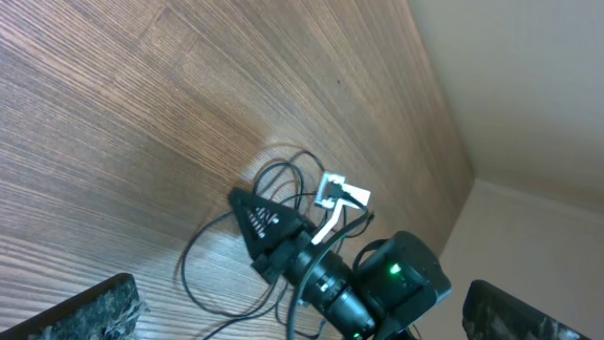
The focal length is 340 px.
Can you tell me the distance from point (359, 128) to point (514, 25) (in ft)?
0.871

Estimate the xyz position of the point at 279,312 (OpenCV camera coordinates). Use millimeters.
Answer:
(-34, 217, 516)

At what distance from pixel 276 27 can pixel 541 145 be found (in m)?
0.635

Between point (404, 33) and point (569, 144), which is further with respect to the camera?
point (569, 144)

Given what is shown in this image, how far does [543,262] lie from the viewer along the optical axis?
847 millimetres

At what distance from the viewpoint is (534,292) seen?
83.0cm

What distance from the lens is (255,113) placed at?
0.386m

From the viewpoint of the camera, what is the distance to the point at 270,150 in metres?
0.416

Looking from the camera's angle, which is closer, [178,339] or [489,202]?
[178,339]

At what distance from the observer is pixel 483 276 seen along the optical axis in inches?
35.62

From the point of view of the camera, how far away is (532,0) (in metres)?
0.440

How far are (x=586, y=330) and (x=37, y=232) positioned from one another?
1025 millimetres

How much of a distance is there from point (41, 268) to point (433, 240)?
84.8 centimetres

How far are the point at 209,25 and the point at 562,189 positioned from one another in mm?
891

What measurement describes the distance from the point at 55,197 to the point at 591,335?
102.4cm

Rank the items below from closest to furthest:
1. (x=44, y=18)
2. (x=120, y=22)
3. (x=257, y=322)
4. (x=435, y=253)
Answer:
(x=44, y=18) → (x=120, y=22) → (x=257, y=322) → (x=435, y=253)

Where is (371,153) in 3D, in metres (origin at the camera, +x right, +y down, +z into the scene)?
(0.117, -0.027, 0.573)

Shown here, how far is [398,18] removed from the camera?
0.523m

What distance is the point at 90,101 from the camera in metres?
0.272

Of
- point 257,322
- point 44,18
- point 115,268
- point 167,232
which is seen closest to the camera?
point 44,18

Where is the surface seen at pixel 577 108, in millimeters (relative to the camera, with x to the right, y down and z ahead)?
(466, -104, 565)

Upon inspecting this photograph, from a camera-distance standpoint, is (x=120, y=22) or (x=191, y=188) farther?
(x=191, y=188)

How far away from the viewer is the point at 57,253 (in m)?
0.284
